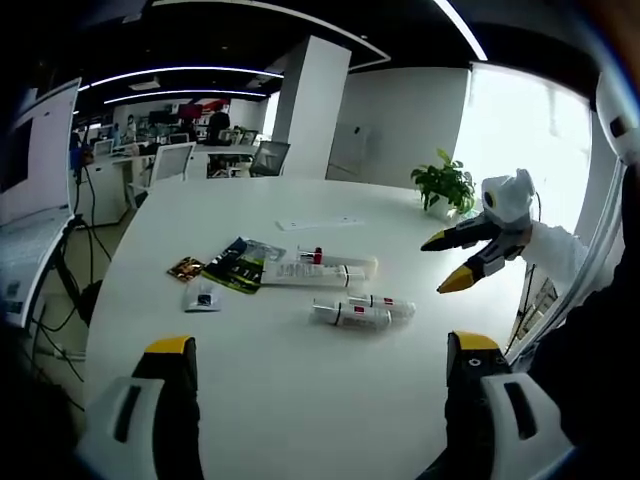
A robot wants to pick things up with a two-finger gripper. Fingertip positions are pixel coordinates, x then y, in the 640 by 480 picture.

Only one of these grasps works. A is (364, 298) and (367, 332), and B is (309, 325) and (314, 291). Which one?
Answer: A

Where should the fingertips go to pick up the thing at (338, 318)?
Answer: [[344, 332], [345, 294]]

